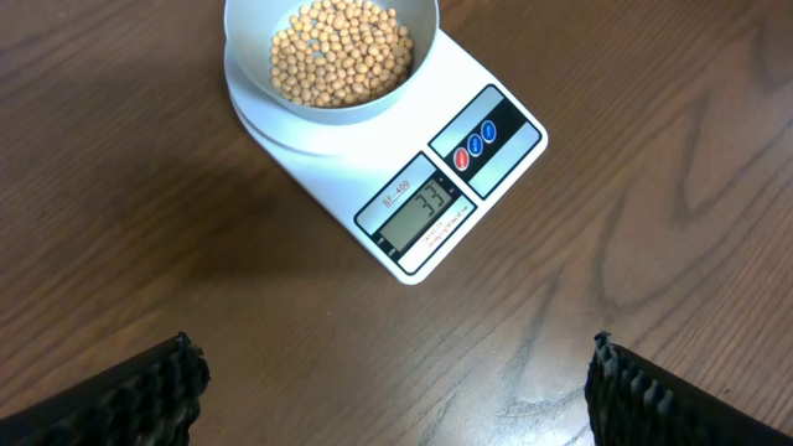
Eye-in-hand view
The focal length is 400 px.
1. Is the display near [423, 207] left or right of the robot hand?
right
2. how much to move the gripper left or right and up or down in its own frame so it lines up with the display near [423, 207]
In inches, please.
right: 0.6 inches and down: 1.5 inches
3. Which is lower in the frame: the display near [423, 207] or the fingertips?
the fingertips
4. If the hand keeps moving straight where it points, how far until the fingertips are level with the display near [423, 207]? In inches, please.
7.0 inches
